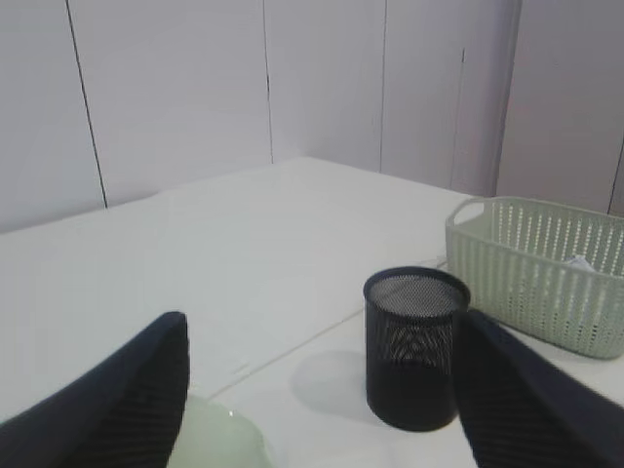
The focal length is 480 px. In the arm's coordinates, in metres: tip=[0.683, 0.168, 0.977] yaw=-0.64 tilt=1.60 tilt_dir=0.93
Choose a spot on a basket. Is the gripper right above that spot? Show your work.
Basket: pixel (541, 268)
Going straight down, the gripper lands: below the picture
Offset right in the picture: about 0.207 m
Offset up in the picture: about 0.303 m
Picture right, in the arm's axes = (cos(yaw), sin(yaw)) = (cos(-0.64), sin(-0.64)) = (0.802, -0.597)
Picture up, in the arm's axes = (-sin(yaw), cos(yaw)) = (0.597, 0.802)
Move = offset right * picture right + offset up * picture up = 0.207 * (0.802, -0.597) + 0.303 * (0.597, 0.802) = (0.347, 0.119) m
New position = tip + move = (0.683, 0.168) + (0.347, 0.119) = (1.030, 0.287) m
Distance to move = sqrt(0.347^2 + 0.119^2) = 0.367 m
Lined up (within 0.02 m)? 0.367 >= 0.02, so no
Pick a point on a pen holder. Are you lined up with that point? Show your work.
Pen holder: pixel (414, 345)
Going straight down, the gripper lands: below the picture
Offset right in the picture: about 0.071 m
Offset up in the picture: about 0.200 m
Picture right, in the arm's axes = (cos(yaw), sin(yaw)) = (cos(-0.64), sin(-0.64)) = (0.802, -0.597)
Picture up, in the arm's axes = (-sin(yaw), cos(yaw)) = (0.597, 0.802)
Move = offset right * picture right + offset up * picture up = 0.071 * (0.802, -0.597) + 0.200 * (0.597, 0.802) = (0.176, 0.118) m
New position = tip + move = (0.683, 0.168) + (0.176, 0.118) = (0.859, 0.286) m
Distance to move = sqrt(0.176^2 + 0.118^2) = 0.212 m
Lined up (within 0.02 m)? 0.212 >= 0.02, so no
